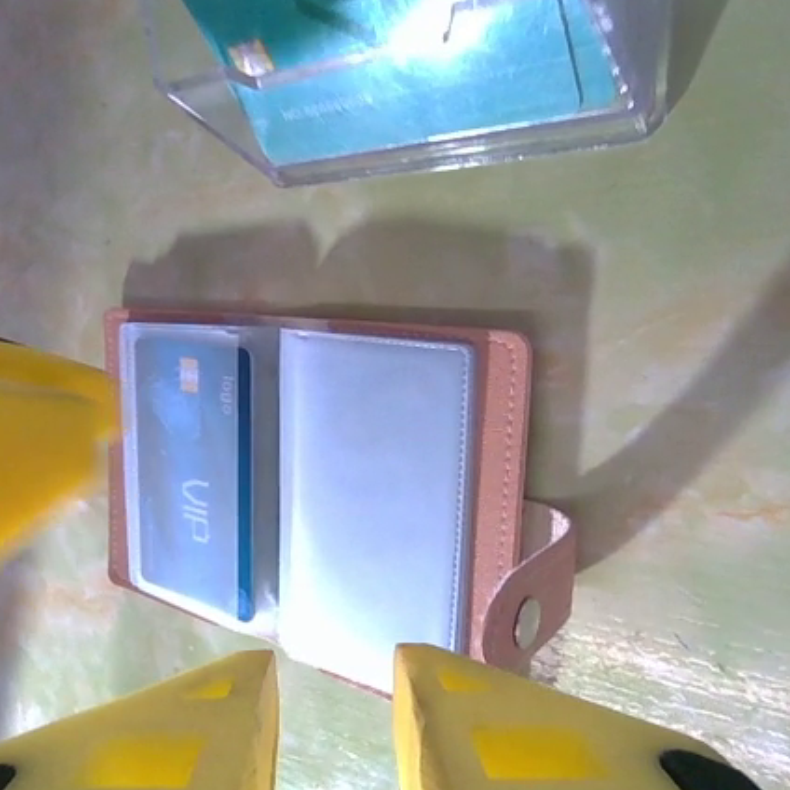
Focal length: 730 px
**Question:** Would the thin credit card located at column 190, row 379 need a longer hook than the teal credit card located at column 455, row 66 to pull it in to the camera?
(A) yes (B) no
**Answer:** A

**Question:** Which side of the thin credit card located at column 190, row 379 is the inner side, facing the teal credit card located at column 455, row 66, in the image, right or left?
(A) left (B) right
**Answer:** B

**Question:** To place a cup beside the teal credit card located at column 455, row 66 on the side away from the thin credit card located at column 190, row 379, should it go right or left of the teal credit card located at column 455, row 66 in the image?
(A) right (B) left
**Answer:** A

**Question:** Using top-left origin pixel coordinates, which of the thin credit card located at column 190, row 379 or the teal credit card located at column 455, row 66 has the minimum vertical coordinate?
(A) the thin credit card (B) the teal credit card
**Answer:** B

